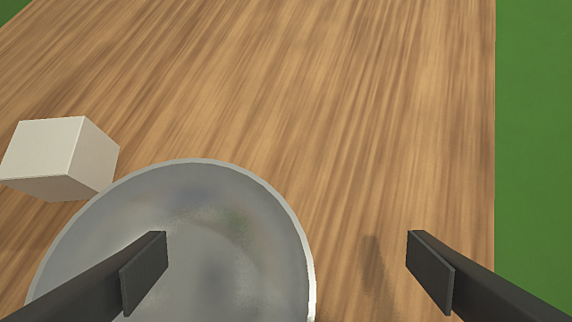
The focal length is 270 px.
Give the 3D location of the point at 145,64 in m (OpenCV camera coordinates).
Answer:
(-0.123, -0.084, 0.239)

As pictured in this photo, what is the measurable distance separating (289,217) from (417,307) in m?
0.089

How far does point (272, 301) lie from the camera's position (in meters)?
0.147

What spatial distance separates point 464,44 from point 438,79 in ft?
0.169

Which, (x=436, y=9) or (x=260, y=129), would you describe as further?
(x=436, y=9)

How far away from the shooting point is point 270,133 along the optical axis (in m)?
0.205

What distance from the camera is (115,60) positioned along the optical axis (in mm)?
242

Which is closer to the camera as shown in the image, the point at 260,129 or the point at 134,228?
the point at 134,228

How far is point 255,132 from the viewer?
205 mm

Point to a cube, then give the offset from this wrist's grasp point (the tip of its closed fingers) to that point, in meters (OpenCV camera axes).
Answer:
[59,159], offset (-0.127, -0.040, 0.030)

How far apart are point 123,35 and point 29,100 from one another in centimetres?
9.6

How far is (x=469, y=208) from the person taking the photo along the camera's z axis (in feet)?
0.578

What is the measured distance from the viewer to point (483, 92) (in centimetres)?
21.8

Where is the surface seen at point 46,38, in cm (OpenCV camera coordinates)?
(-22.4, -11.4, 25.7)

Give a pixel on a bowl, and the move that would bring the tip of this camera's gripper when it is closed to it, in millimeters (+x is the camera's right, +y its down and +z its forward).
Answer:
(209,244), offset (-47, 11, 42)

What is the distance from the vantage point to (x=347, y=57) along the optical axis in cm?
23.8

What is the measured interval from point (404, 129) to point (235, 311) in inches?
6.53

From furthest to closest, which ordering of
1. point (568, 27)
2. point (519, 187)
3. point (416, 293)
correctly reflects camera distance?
point (568, 27) > point (519, 187) > point (416, 293)

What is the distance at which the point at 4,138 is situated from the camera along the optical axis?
8.19 inches
